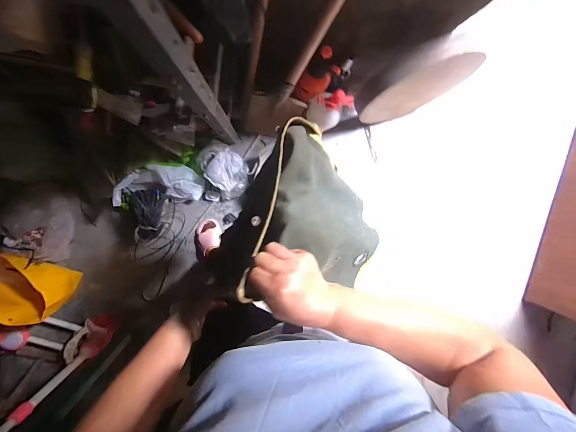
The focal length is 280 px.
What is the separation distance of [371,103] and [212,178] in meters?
0.665

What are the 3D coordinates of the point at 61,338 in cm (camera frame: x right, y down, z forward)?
(-99.7, 54.1, 121.8)

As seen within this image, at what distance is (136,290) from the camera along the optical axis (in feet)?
4.263

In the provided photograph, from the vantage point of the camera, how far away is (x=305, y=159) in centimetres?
43.1

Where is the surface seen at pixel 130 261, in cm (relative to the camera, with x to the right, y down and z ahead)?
(-72.7, 21.0, 127.3)

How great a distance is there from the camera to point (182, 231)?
1221mm

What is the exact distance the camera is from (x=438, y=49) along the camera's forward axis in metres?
0.800

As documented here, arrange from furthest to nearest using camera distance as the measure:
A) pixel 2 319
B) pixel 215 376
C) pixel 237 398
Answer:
pixel 2 319, pixel 215 376, pixel 237 398

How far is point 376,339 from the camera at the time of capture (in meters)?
0.330

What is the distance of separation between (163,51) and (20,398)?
1.431m

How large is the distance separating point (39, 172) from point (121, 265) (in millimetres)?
485

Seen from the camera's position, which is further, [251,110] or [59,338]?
[59,338]

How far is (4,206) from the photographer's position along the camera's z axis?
1.060 meters

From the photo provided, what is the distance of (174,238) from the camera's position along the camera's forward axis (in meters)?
1.215

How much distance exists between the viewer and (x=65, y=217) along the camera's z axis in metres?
1.130

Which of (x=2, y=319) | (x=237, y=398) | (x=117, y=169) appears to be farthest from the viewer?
(x=2, y=319)

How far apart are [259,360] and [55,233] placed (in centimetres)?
121.3

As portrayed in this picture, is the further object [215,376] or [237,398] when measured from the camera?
[215,376]

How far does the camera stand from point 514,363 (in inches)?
11.42

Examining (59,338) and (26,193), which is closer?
(26,193)

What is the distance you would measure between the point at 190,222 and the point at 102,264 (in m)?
0.443

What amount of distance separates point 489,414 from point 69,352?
1436 millimetres

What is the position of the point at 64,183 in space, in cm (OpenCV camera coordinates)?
(-94.1, -13.7, 116.2)
